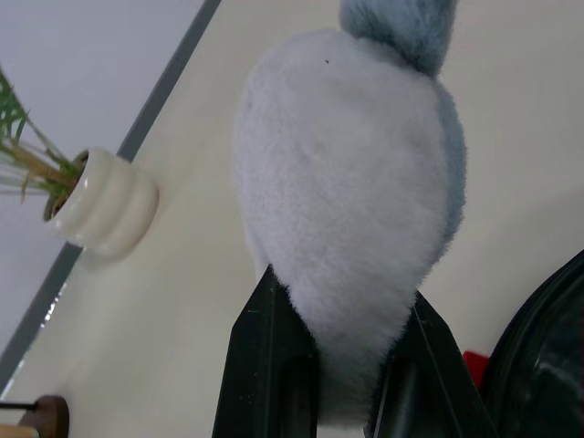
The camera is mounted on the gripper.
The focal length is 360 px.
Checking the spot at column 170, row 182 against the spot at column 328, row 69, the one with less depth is the spot at column 328, row 69.
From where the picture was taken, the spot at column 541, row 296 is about 4.8 inches away.
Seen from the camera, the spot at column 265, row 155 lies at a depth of 2.7 inches.
